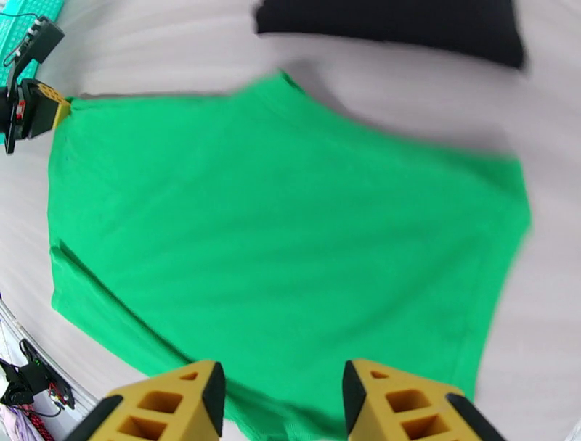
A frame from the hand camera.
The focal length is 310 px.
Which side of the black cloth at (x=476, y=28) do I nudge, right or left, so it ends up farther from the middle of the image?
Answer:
left
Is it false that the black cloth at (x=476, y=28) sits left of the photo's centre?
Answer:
yes
